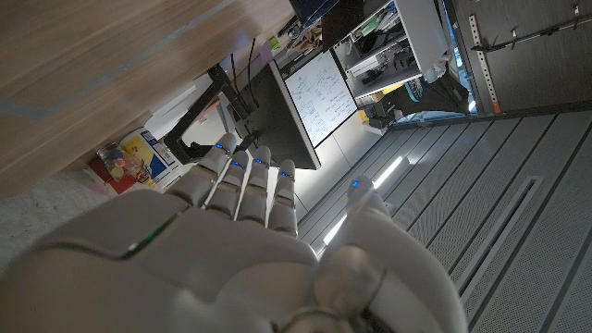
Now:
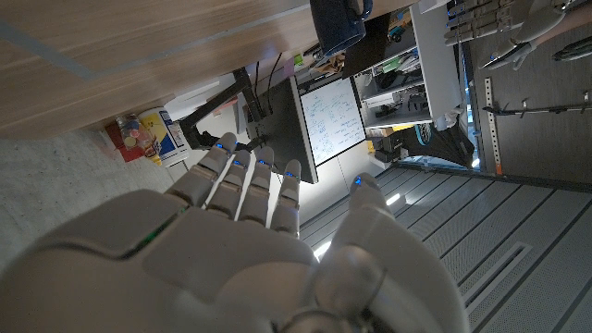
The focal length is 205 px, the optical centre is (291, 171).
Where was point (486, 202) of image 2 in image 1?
[489, 143]
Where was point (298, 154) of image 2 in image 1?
[294, 140]
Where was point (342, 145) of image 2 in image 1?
[335, 121]
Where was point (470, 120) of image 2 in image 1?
[459, 64]
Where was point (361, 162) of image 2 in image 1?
[357, 134]
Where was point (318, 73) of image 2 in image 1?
[297, 53]
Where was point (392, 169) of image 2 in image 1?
[389, 133]
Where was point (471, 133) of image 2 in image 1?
[463, 77]
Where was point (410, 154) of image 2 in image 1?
[404, 113]
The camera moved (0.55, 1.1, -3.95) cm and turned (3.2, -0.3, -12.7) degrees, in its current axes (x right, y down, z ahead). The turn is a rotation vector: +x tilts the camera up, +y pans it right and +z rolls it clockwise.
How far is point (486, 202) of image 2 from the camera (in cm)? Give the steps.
Match in image 1: (489, 143)
Lens distortion: small
Without the rotation = (489, 143) rotated by (-3.2, 0.3, 12.7) degrees = (491, 199)
Shift in x = 491 - 486 = 5 px, too small to triangulate
Depth by eye ≈ 192.8 cm
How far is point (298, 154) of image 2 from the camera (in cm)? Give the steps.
Match in image 1: (294, 140)
Lens distortion: small
Without the rotation = (294, 140) rotated by (-3.2, 0.3, 12.7) degrees = (300, 153)
Shift in x = 300 - 298 = 2 px, too small to triangulate
Depth by eye ≈ 80.5 cm
